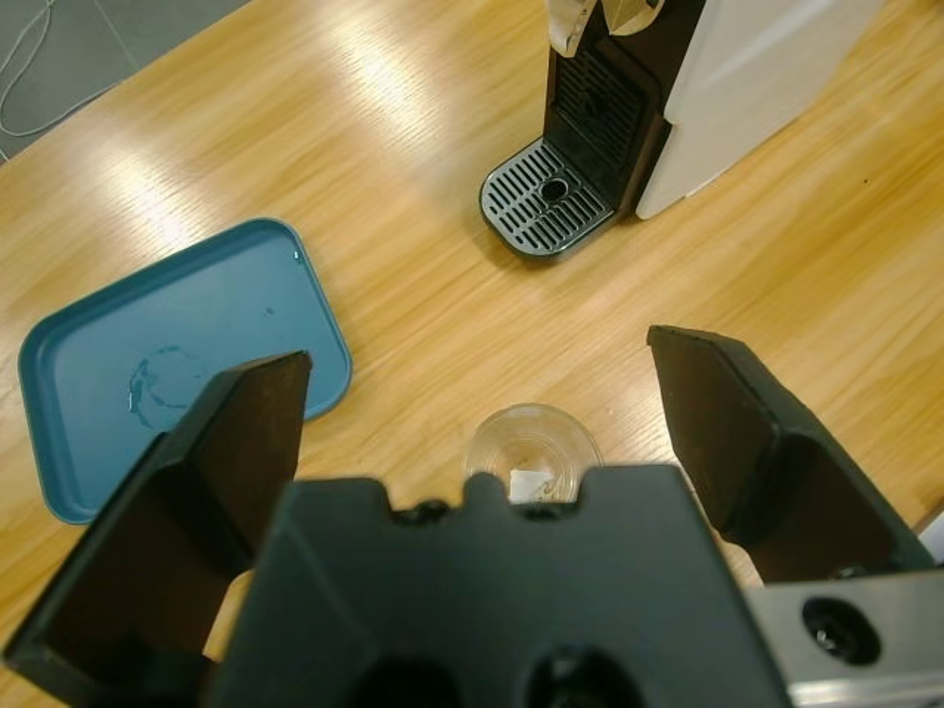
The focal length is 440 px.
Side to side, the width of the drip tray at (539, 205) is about 74 millimeters.
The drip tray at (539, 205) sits 317 millimeters from the camera.
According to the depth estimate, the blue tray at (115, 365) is 334 millimeters from the camera.
